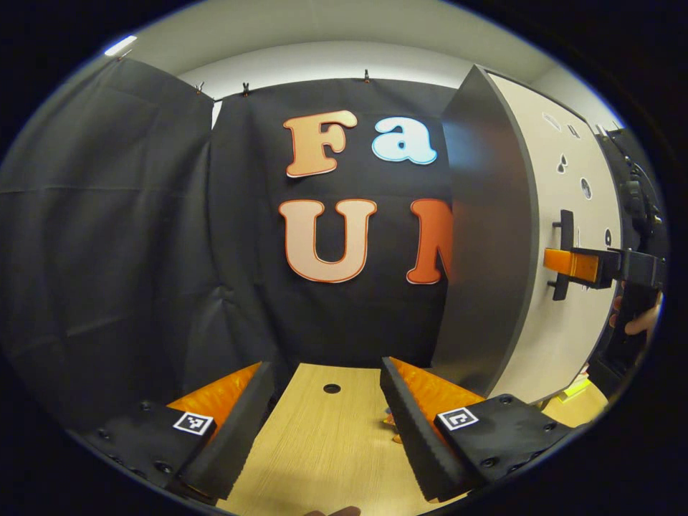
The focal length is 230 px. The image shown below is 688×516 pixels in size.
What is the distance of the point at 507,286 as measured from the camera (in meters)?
0.31

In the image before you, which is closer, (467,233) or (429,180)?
(467,233)

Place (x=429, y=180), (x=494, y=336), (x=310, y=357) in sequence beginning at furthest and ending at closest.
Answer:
(x=310, y=357) → (x=429, y=180) → (x=494, y=336)

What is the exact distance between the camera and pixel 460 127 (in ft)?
1.40

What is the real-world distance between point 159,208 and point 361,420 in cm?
93.5

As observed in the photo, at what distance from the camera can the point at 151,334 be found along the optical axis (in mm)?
469

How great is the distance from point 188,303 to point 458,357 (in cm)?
81.9

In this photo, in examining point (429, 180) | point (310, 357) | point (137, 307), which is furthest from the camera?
point (310, 357)

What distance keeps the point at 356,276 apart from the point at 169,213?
678mm

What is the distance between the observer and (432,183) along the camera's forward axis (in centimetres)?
73.5

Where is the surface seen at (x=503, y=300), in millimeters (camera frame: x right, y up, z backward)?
(277, -80, -319)

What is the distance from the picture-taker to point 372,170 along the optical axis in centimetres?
75.2

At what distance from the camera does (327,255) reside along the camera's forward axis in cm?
78.9

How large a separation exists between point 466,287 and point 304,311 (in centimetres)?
57.6

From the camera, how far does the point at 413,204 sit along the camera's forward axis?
0.73 meters

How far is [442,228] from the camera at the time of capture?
0.72m

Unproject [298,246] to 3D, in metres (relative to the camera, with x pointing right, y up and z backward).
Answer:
(-0.159, 0.048, -0.791)

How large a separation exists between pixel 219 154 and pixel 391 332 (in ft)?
3.40

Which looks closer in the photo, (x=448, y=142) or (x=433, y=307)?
(x=448, y=142)

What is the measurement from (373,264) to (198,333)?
672 millimetres

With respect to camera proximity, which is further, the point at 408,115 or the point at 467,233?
the point at 408,115

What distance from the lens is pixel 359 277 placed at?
78.2 centimetres

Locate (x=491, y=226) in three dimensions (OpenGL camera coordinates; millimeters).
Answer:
(286, 68, -372)
